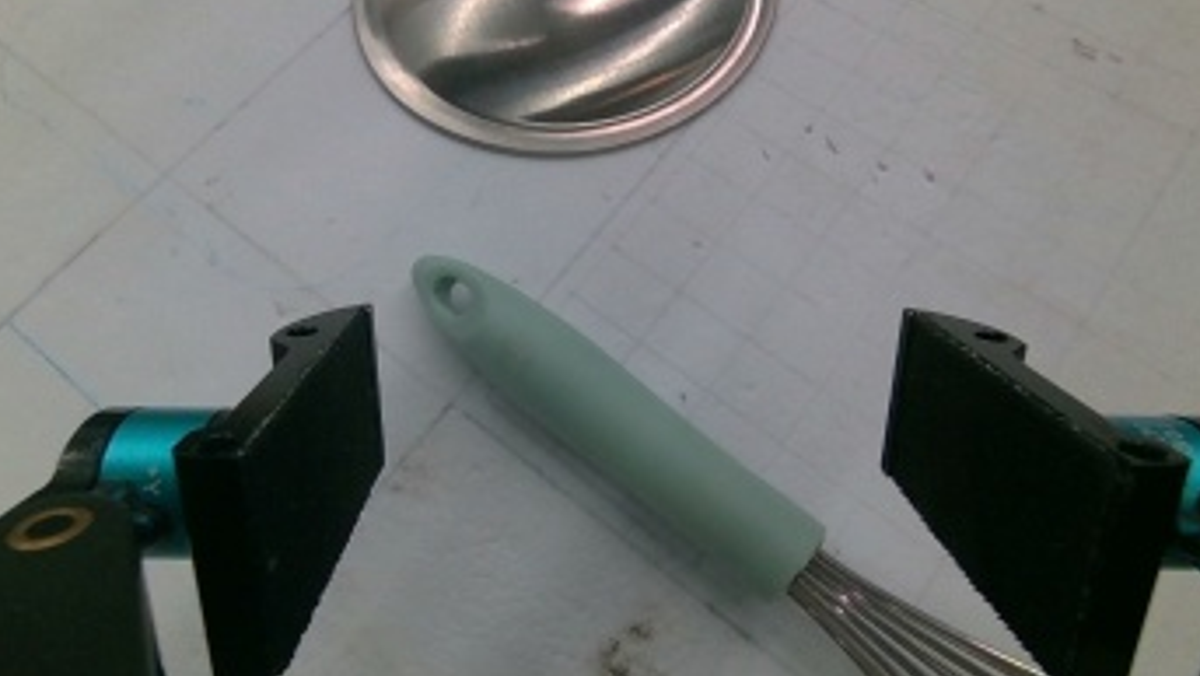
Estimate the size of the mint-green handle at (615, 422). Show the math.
Actual span ≈ 12.6 cm
Edge pixels: (416, 264), (800, 569)
Apparent span = √((800 - 416)² + (569 - 264)²) = 490 px
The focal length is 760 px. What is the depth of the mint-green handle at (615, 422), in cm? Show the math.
Depth = focal length · actual span / apparent span = 760 · 12.6 / 490 = 19.5 cm
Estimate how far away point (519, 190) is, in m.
0.24
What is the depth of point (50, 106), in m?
0.26
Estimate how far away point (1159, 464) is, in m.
0.06
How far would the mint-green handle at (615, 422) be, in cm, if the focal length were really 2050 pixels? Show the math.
Depth = focal length · actual span / apparent span = 2050 · 12.6 / 490 = 52.7 cm
